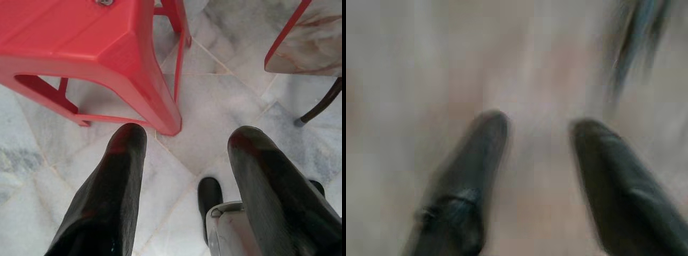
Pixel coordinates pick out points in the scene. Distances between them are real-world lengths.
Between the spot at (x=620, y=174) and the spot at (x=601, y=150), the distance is 1.2 cm.
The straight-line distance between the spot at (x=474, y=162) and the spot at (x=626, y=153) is 4.6 cm.
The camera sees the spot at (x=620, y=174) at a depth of 5.8 cm.
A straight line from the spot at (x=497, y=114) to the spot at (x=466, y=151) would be 5.8 cm long.
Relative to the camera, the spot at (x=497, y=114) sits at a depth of 12.2 cm.
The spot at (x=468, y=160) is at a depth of 6.3 cm.
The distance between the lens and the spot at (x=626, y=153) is 6.6 cm.
